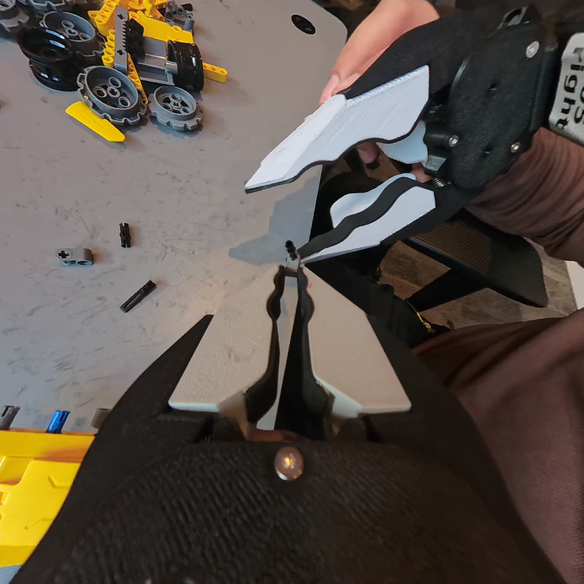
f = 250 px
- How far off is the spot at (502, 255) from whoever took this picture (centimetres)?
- 30.9cm
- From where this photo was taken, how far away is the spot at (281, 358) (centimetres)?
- 17.1cm
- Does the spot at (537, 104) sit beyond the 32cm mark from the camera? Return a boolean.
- False
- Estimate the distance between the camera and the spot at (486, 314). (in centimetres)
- 132.0cm
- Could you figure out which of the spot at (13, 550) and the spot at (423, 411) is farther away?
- The spot at (13, 550)
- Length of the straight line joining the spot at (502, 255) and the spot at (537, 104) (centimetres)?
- 23.3cm
